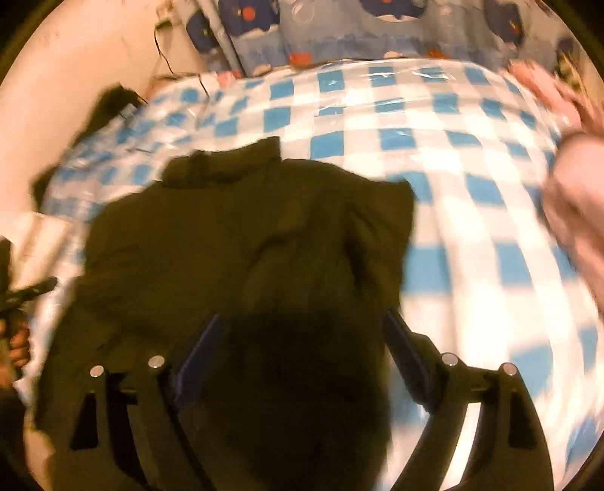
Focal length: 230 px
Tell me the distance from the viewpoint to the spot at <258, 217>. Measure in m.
0.267 metres

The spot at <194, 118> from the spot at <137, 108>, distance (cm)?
21.1 centimetres

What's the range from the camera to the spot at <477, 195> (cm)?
23.1 centimetres

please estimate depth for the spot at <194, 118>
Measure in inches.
21.2 inches

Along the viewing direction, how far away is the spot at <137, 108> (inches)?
18.6 inches

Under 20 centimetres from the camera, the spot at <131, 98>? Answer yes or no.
no

